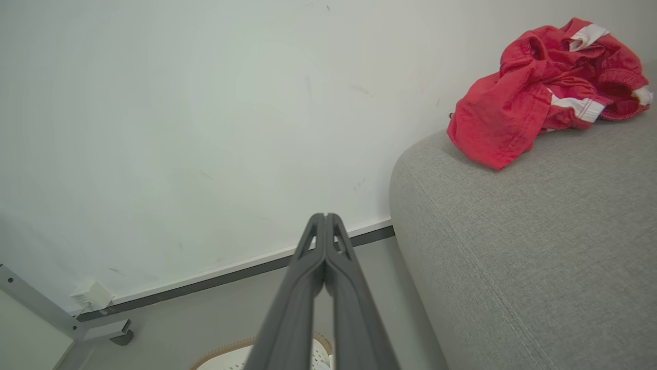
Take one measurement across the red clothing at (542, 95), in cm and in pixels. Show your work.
True size ≈ 12.1 cm
Edge pixels: (520, 37), (556, 129)
Size in pixels = √((556 - 520)² + (129 - 37)²) = 99 px
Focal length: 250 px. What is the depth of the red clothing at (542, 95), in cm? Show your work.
Depth = focal length × true size / size in pixels = 250 × 12.1 / 99 = 30.6 cm
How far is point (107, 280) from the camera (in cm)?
83.4
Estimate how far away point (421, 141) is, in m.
0.474
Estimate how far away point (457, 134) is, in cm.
34.6
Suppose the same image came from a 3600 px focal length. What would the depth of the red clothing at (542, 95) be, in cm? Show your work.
Depth = focal length × true size / size in pixels = 3600 × 12.1 / 99 = 440.0 cm
